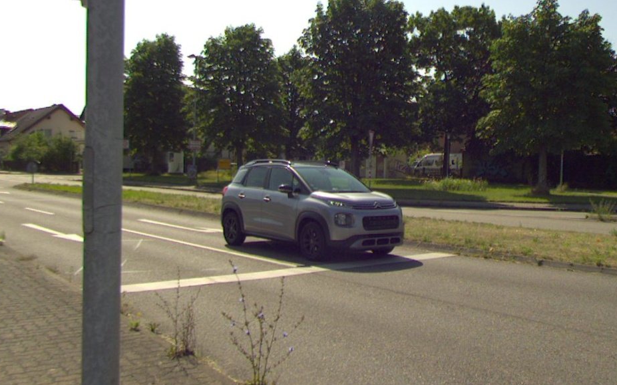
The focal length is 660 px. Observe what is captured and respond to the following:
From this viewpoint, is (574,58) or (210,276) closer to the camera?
(210,276)

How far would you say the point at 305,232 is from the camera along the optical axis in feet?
36.5

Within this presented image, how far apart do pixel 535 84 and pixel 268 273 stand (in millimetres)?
25647

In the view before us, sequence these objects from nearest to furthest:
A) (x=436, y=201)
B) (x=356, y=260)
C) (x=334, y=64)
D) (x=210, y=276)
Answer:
(x=210, y=276), (x=356, y=260), (x=436, y=201), (x=334, y=64)

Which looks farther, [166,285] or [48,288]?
[166,285]

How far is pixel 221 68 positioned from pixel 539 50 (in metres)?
22.3

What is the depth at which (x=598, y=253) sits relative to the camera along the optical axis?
10.0 metres

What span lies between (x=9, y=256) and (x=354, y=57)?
29264mm

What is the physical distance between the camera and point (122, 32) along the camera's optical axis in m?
3.53

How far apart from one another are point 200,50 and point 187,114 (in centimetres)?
438

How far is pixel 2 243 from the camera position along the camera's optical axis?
1190 centimetres

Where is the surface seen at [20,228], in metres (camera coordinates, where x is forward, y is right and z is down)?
(15.72, -6.63, 0.79)

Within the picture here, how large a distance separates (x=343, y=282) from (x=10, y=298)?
3.96 m

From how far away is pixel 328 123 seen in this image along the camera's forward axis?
40.1 meters

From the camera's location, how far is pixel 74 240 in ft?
44.0

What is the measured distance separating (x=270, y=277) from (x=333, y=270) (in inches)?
37.8

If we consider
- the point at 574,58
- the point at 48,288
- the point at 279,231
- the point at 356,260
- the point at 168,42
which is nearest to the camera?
the point at 48,288

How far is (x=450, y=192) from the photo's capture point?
3394 cm

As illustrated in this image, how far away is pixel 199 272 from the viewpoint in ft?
31.4

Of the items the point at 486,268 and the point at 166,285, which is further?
the point at 486,268

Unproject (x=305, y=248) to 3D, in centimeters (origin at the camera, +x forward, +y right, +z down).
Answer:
(1102, -3, 89)

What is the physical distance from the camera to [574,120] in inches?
1227

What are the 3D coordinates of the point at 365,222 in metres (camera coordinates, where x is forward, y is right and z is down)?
(10.72, 0.93, 0.46)
